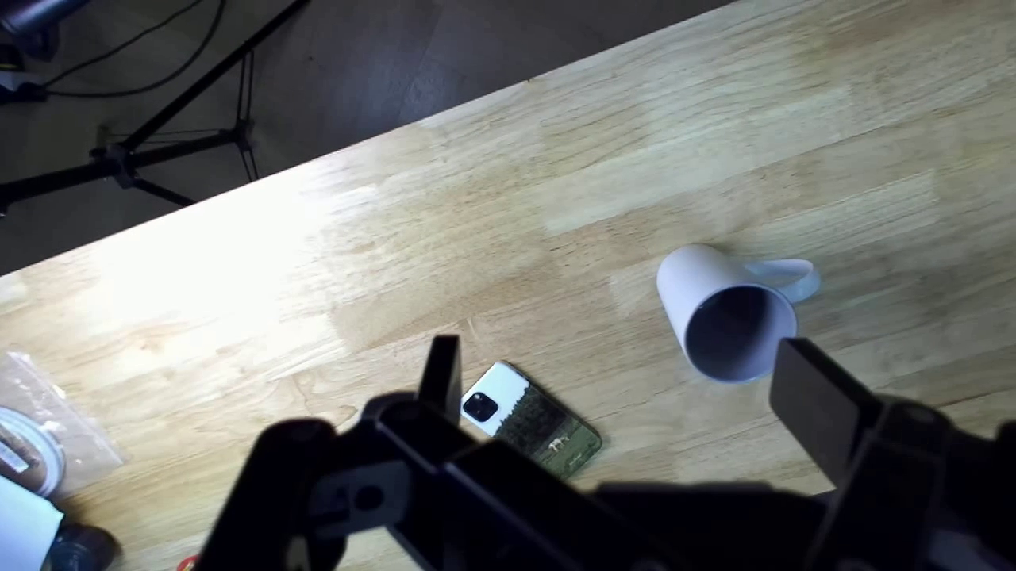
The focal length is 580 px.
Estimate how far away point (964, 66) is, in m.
0.484
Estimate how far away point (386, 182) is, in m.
0.528
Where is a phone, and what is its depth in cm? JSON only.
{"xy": [548, 429], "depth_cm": 60.6}
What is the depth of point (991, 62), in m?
0.483
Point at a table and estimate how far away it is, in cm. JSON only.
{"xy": [491, 262], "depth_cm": 55.2}
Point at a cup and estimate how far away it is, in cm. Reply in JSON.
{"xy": [689, 282], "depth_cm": 46.7}
